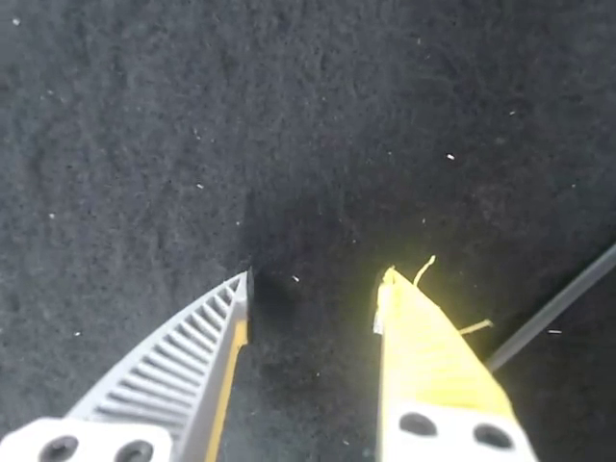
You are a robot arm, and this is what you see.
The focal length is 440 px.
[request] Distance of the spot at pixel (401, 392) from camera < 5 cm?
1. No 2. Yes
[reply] 1
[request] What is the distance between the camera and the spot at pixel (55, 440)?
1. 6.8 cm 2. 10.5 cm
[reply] 1
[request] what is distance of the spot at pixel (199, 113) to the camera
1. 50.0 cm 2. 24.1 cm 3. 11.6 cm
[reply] 3
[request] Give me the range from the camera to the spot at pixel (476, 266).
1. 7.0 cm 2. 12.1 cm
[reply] 2
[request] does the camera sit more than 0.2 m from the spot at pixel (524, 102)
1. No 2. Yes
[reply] 1
